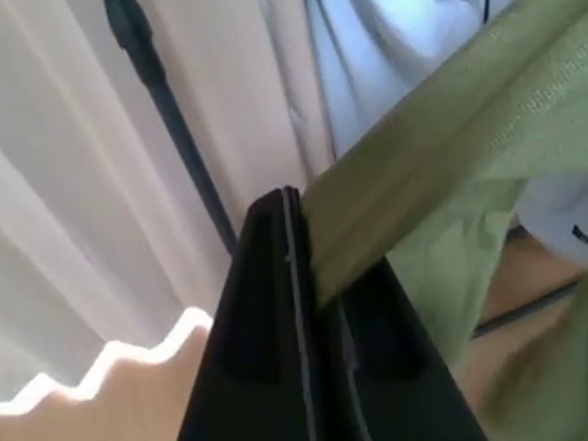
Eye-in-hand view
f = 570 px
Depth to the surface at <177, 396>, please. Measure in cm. In this image, the depth of the surface at <177, 396> is roughly 119.9 centimetres.
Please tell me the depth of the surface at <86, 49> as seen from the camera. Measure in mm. From where the picture was taken, the surface at <86, 49> is about 702 millimetres away.
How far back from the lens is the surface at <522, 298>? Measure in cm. The distance from the camera to the surface at <522, 298> is 116.6 centimetres.
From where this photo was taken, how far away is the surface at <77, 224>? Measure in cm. In this image, the depth of the surface at <77, 224> is roughly 90.9 centimetres.
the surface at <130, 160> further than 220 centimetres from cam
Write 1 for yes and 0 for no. 0
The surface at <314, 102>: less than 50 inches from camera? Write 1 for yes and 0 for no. 1
